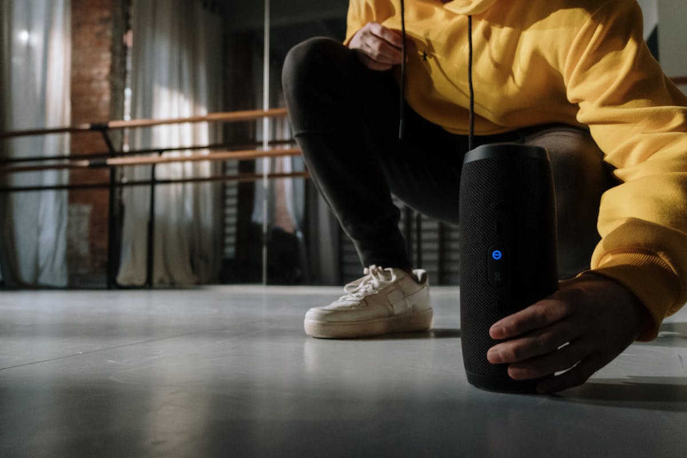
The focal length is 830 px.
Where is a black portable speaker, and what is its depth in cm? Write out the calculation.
Location: (502, 248)
Edges: (488, 389), (514, 143)
Apparent size = √((514 − 488)² + (389 − 143)²) = 247 px
Actual size ≈ 24.2 cm
Depth = focal length × actual size ÷ apparent size = 830 × 24.2 ÷ 247 = 81.3 cm
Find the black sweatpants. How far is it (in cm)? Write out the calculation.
Location: (417, 161)
Edges: (291, 114), (595, 219)
Apparent size = √((595 − 291)² + (219 − 114)²) = 322 px
Actual size ≈ 54.0 cm
Depth = focal length × actual size ÷ apparent size = 830 × 54.0 ÷ 322 = 139.2 cm
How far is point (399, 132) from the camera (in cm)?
142.6
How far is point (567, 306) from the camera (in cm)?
78.6
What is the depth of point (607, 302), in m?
0.794
